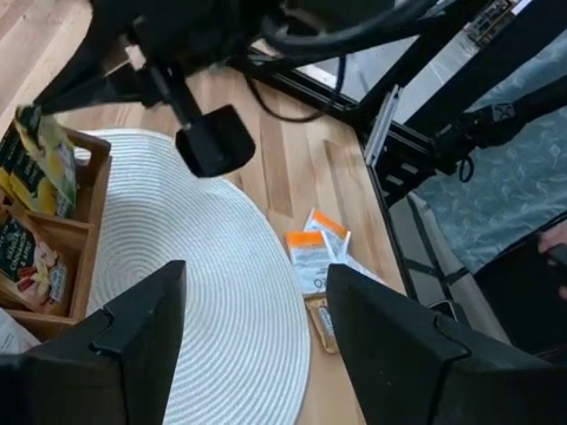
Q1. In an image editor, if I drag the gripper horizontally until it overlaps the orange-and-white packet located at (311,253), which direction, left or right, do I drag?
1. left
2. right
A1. 2

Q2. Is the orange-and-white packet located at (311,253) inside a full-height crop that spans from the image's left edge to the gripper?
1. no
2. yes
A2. 1

